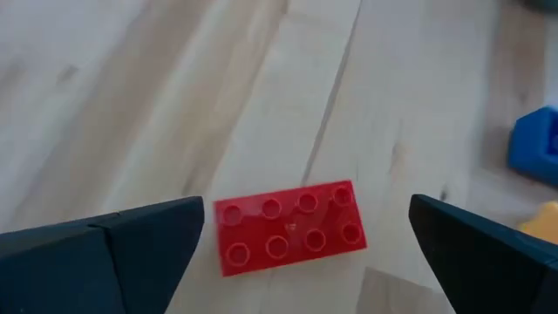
In this photo, with respect to the blue block @ 534,140, does the red studded plastic brick @ 285,227 appear left or right?
(1) left
(2) right
Answer: (1)
Is the red studded plastic brick @ 285,227 narrow enough to fit between the fingers when they open to 6 cm?
(1) No
(2) Yes
Answer: (2)
As seen in the frame, should the blue block @ 534,140 be carried up or down to reach the red studded plastic brick @ 285,227?
(1) up
(2) down
Answer: (2)
